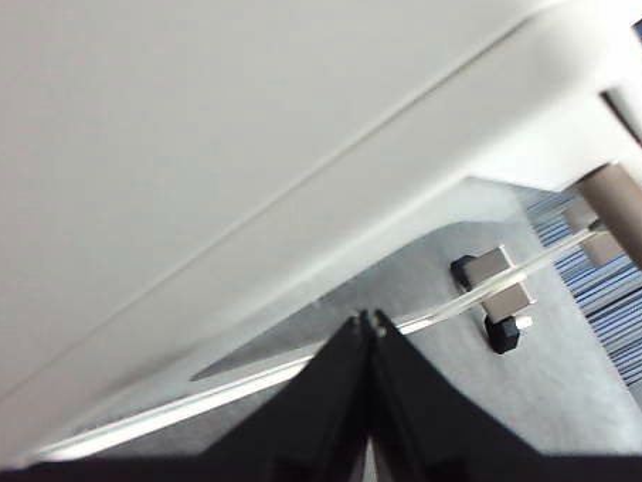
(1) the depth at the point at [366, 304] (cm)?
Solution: Somewhere near 46.1 centimeters.
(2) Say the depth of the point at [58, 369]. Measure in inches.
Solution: 5.9 inches, roughly.
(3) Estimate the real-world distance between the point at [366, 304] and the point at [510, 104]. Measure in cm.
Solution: Best guess: 36.8 centimeters.
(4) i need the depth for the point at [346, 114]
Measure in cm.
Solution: I'd say 11.1 centimeters.
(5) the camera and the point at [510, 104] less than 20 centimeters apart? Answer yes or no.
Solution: yes
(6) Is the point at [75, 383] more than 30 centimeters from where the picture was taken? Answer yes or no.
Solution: no
